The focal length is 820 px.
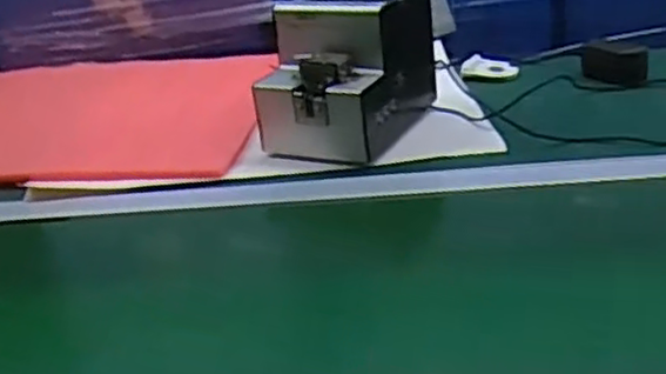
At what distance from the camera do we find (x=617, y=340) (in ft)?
4.380

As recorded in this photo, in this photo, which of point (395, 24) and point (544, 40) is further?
point (544, 40)

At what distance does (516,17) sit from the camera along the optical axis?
1.183 m

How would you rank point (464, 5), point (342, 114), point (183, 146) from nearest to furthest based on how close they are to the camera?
point (342, 114)
point (464, 5)
point (183, 146)

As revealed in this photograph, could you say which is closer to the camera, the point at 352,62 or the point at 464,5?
the point at 352,62

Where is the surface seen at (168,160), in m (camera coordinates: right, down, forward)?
(-0.256, -0.041, 1.292)

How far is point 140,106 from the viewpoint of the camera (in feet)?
4.182

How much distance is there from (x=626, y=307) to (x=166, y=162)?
30.36 inches

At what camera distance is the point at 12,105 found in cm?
118.8

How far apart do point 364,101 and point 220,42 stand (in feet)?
1.649

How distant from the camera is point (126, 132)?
1.267 metres

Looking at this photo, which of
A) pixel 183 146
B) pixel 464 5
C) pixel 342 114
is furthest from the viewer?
pixel 183 146

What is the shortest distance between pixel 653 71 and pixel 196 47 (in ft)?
2.138

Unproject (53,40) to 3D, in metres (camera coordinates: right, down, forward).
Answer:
(-0.423, -0.222, 1.255)

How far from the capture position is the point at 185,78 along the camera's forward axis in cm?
129.5

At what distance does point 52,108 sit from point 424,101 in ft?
1.969

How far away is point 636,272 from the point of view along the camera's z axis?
131.7cm

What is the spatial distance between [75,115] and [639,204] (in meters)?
0.879

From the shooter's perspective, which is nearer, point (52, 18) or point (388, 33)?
point (388, 33)

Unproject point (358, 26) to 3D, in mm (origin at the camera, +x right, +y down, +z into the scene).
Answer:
(25, -157, 805)

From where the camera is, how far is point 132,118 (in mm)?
1272

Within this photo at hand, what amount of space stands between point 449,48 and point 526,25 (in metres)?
0.118

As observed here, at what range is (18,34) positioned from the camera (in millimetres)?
1257
